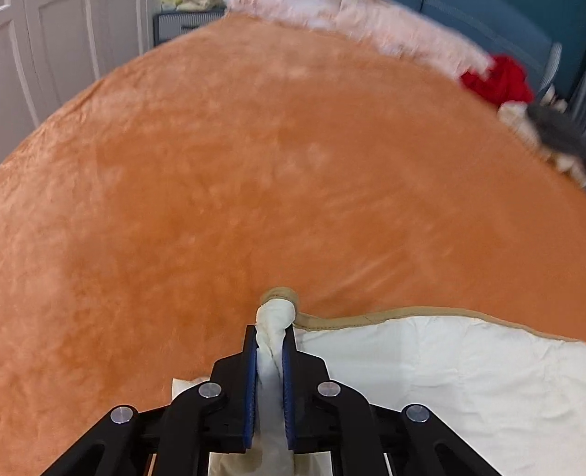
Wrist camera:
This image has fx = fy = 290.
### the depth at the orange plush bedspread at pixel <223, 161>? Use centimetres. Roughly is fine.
Depth: 29 cm.

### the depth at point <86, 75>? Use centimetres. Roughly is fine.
Depth: 87 cm.

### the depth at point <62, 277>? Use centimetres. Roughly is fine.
Depth: 17 cm.

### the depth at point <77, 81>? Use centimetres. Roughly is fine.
Depth: 84 cm.

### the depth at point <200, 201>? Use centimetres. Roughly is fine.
Depth: 25 cm.

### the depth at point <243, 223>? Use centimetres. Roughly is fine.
Depth: 24 cm.

